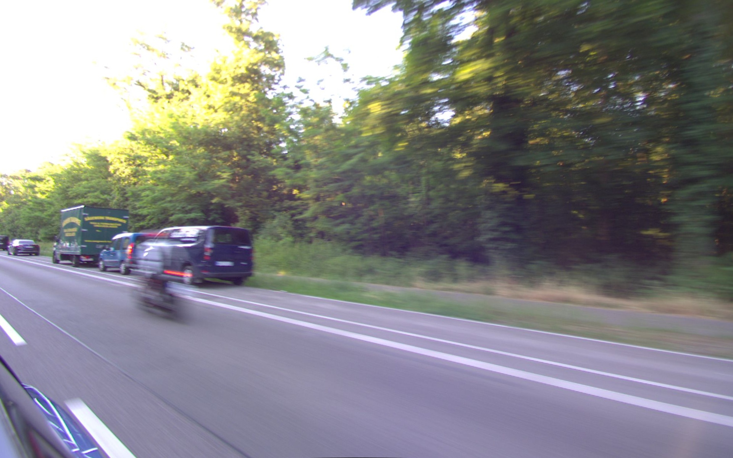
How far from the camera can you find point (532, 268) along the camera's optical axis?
13.4 meters

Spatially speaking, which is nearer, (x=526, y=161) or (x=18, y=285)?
(x=526, y=161)

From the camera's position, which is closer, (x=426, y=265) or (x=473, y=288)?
(x=473, y=288)

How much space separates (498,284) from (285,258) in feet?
33.2

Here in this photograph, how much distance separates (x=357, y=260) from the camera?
52.6 ft

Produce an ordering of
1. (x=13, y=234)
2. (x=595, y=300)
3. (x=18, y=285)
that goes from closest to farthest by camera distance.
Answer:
(x=595, y=300) < (x=18, y=285) < (x=13, y=234)

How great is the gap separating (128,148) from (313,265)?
30798 millimetres

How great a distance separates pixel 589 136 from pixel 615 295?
4344mm

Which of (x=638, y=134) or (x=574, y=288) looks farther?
(x=574, y=288)

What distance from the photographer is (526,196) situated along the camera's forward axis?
12890 mm

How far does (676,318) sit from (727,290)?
190 centimetres

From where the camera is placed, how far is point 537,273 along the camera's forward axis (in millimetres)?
12729

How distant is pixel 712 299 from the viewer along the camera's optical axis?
8608mm

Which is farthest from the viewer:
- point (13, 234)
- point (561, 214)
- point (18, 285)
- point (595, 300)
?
point (13, 234)

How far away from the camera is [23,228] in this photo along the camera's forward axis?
6826 cm

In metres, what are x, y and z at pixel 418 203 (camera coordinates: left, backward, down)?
(-4.18, -27.38, -1.72)

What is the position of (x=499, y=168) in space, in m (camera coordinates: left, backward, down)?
(-4.67, -12.83, -1.95)

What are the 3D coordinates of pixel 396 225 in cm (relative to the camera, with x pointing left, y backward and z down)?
(-197, -2091, -13)

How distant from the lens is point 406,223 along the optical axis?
68.2 feet

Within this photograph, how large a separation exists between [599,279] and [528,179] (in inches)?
130

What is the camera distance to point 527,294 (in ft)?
35.0

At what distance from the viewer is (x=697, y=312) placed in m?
8.30

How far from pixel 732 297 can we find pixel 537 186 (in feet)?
18.8
